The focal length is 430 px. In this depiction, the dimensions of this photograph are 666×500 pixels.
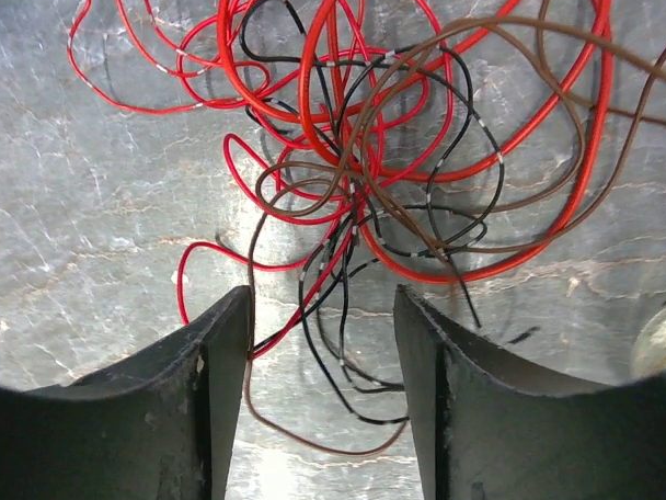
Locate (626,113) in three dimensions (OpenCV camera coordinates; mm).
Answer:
(100, -46, 145)

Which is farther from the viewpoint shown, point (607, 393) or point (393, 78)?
point (393, 78)

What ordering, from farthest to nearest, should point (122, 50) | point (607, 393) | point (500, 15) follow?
point (122, 50), point (500, 15), point (607, 393)

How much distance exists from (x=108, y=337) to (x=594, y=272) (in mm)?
205

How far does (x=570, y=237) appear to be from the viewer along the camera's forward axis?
0.156 meters

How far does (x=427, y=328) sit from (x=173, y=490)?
0.063 m

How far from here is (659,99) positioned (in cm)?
14.2

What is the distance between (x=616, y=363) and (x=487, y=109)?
0.107 m

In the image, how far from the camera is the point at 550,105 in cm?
14.6

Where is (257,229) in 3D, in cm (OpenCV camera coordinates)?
(-3.0, -0.8, 17.3)

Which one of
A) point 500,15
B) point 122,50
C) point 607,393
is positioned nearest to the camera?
point 607,393

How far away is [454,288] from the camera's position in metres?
0.166

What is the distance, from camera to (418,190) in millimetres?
161

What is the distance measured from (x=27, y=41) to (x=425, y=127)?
16.6cm

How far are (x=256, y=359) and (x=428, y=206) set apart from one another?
9.7cm

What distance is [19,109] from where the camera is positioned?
179 mm

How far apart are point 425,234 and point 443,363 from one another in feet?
0.270

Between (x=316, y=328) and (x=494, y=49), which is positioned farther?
(x=316, y=328)

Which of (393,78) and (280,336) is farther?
(280,336)

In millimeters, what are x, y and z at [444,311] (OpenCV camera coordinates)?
(44, 24, 168)

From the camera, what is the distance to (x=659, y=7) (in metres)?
0.137

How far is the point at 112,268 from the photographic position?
18.7 centimetres

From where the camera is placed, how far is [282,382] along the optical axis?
18.6 centimetres
